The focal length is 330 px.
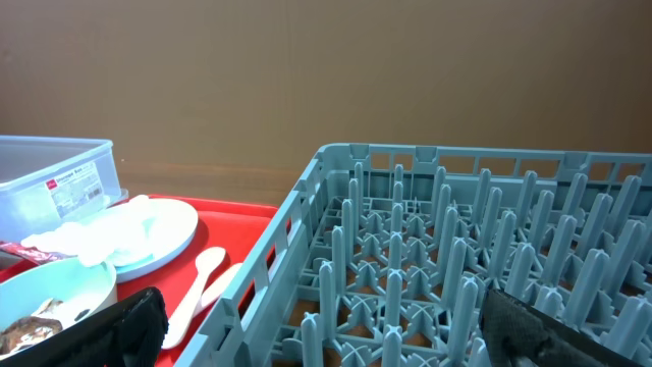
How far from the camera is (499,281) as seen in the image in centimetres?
34.3

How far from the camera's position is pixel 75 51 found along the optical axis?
660 mm

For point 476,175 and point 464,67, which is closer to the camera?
point 476,175

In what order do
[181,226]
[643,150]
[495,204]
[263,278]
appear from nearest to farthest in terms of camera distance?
[263,278], [495,204], [181,226], [643,150]

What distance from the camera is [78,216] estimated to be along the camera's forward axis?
475 millimetres

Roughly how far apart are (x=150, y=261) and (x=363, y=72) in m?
0.429

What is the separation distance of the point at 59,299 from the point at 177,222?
16.3 cm

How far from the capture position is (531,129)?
1.794ft

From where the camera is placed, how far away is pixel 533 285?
0.314 metres

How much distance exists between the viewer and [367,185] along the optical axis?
1.681ft

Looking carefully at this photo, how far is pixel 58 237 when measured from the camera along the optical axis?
1.226 feet

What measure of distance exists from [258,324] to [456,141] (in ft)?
1.537

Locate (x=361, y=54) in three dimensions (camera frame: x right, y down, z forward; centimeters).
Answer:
(6.5, -21.4, 55.3)

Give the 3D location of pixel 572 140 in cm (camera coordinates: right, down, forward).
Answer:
(41.1, -7.0, 53.9)

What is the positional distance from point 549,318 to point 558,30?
22.28 inches

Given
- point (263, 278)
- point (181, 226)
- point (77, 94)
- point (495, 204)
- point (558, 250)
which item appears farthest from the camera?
point (77, 94)

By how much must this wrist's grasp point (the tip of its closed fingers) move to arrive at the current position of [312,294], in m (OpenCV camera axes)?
(-0.011, 0.080, 0.247)

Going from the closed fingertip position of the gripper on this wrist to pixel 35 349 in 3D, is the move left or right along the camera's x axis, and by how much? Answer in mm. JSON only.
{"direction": "left", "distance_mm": 52}

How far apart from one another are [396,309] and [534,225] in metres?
0.197

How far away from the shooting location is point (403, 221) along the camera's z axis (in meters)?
0.441

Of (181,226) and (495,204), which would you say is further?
(181,226)

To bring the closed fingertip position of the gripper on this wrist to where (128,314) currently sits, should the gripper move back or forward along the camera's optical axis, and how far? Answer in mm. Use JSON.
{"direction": "back", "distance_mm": 18}

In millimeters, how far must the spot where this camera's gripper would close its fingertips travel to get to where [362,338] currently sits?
217

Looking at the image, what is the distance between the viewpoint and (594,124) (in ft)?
1.714

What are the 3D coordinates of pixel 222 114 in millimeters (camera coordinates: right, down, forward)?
(-197, -134, 652)

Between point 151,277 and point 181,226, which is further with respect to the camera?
point 181,226

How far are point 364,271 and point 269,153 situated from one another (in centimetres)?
38.6
